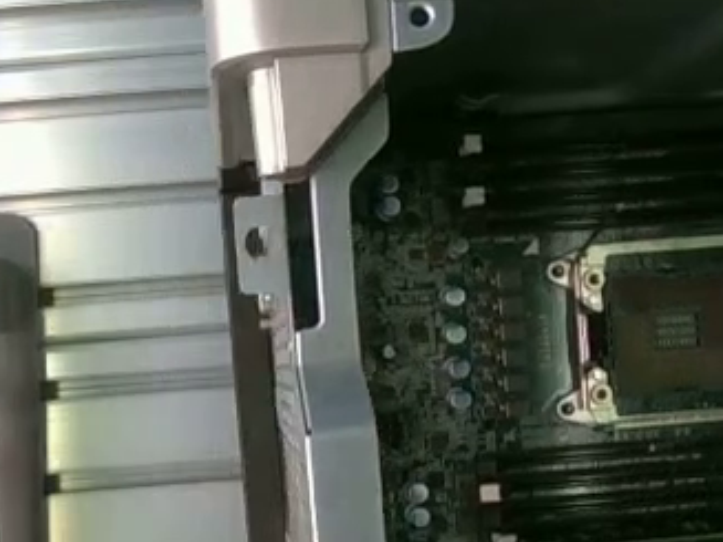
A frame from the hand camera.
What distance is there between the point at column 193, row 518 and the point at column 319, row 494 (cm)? 17.7 cm
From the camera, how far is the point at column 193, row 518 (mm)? 356 mm
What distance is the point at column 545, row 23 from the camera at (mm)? 248 mm
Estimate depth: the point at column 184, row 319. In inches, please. 14.3 in
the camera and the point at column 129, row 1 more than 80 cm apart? nope
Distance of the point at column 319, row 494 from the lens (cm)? 19.9 cm
